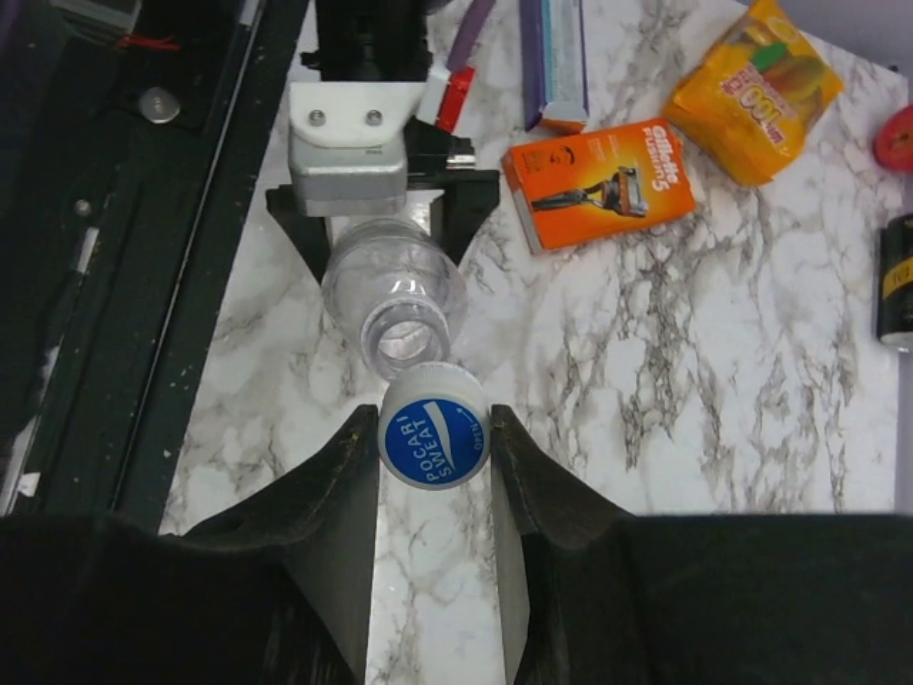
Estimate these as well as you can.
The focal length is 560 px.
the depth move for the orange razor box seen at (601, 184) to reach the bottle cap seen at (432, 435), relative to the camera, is closer
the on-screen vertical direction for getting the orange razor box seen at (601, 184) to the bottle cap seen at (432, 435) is down
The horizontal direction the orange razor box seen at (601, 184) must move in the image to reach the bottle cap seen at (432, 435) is left.
